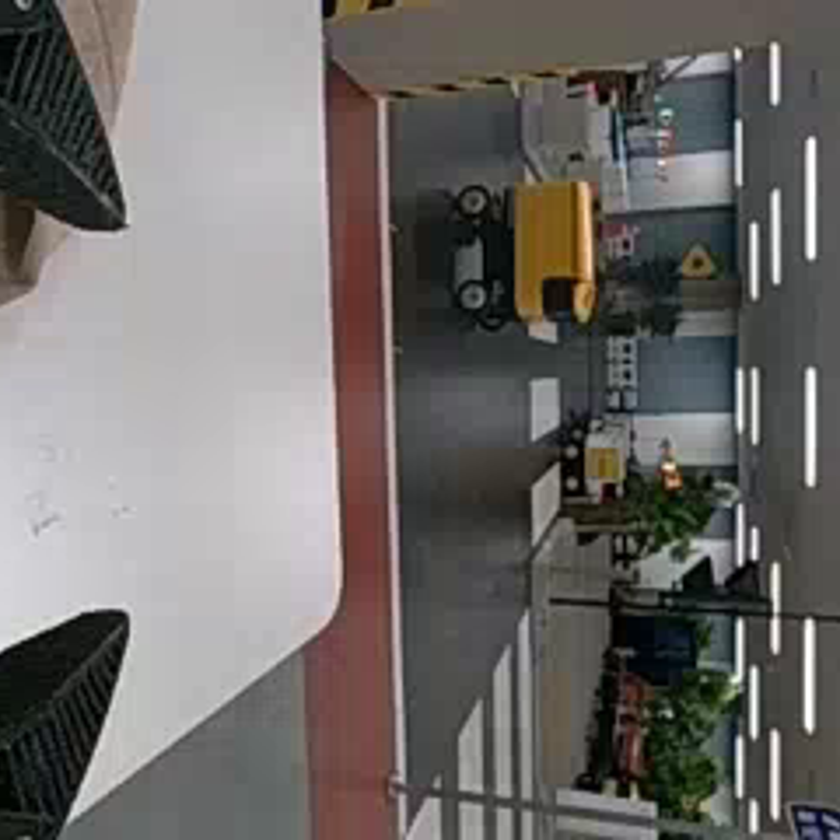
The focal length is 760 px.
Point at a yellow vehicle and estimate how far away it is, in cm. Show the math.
Position in the image: (526, 232)
Edge pixels: (521, 188), (527, 321)
Size in pixels = √((527 − 521)² + (321 − 188)²) = 133 px
Actual size ≈ 72.6 cm
Distance from the camera = focal length × actual size / size in pixels = 760 × 72.6 / 133 = 414.9 cm
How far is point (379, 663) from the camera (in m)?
3.14
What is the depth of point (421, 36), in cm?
243.4
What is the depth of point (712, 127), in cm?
1274.3
